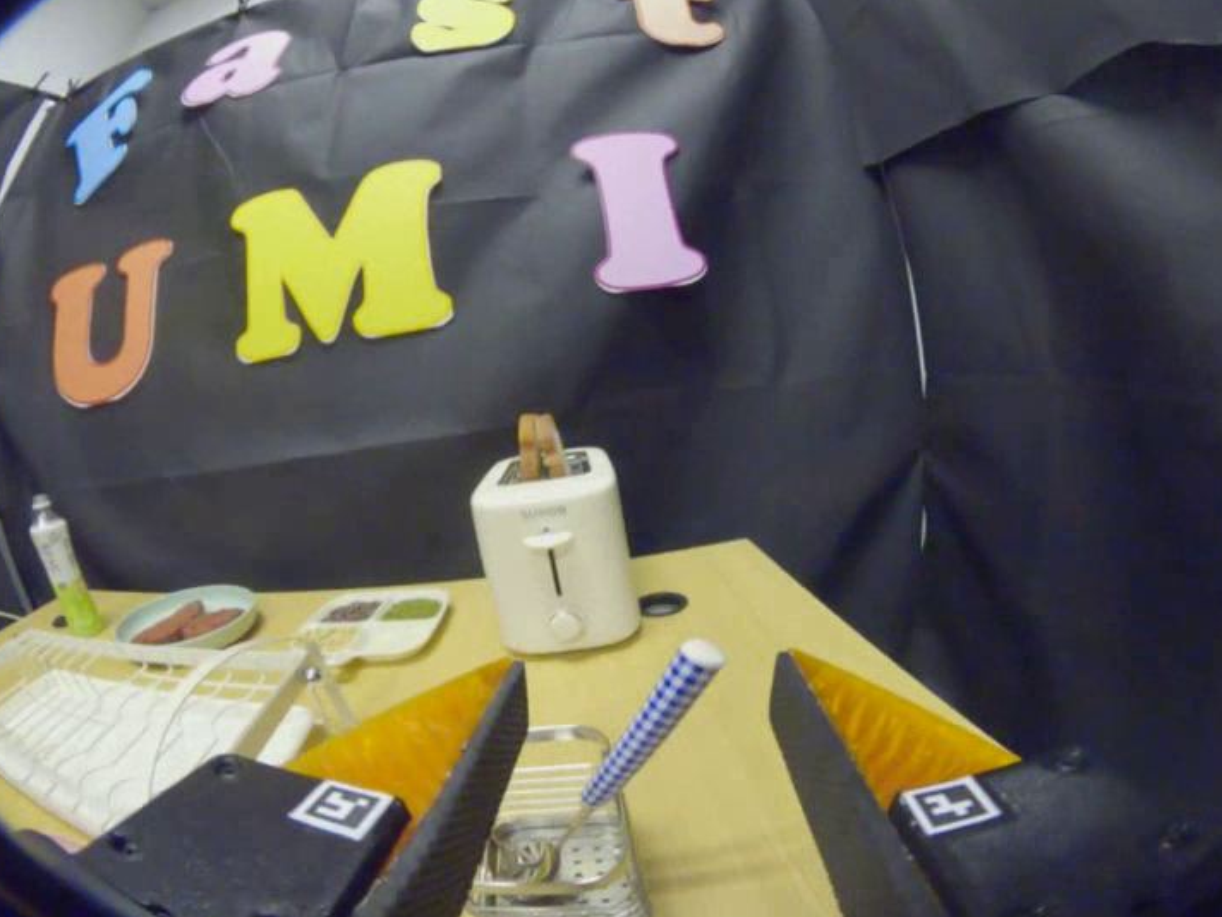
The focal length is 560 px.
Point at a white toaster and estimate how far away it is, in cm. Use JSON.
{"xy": [548, 519], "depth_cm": 41.7}
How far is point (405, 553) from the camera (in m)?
0.715
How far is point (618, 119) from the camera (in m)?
0.716
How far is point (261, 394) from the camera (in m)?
0.643
